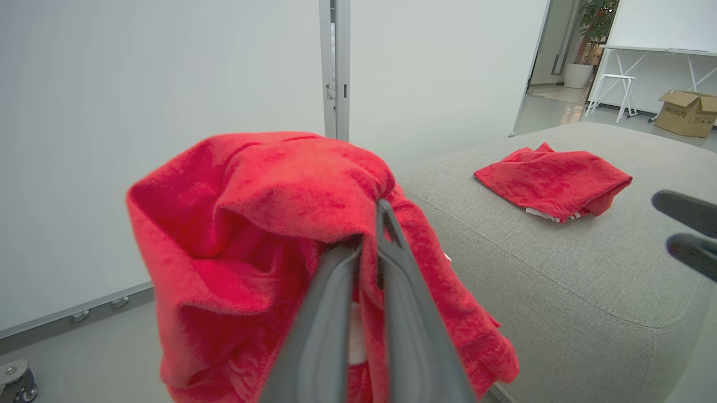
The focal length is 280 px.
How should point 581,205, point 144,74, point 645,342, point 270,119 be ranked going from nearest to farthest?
point 645,342 → point 581,205 → point 144,74 → point 270,119

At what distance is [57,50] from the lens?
16.51 inches

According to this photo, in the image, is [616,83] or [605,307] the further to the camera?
[616,83]

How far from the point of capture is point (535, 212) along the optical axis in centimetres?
44.3

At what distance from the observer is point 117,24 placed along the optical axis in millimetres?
451

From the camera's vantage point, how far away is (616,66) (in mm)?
2728

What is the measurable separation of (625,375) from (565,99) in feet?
13.782

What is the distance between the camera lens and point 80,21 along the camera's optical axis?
1.387ft

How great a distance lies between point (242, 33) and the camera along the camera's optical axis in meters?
0.568

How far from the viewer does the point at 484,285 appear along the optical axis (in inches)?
16.58

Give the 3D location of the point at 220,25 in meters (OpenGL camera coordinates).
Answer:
(-0.276, 0.338, -0.540)

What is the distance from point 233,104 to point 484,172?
558 millimetres

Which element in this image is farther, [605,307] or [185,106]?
[185,106]

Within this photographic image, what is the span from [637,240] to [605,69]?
3.575m

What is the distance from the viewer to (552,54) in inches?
148.96

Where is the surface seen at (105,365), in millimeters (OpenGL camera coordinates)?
(-536, -367, -545)

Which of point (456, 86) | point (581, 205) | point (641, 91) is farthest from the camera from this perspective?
point (641, 91)

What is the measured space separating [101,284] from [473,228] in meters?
0.804

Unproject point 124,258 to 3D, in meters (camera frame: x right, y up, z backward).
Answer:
(-0.533, -0.151, -0.606)

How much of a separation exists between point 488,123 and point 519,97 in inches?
9.05

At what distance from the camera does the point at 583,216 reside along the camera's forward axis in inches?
17.01

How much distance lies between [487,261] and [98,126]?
72.8 cm

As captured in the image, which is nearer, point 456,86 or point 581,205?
point 581,205
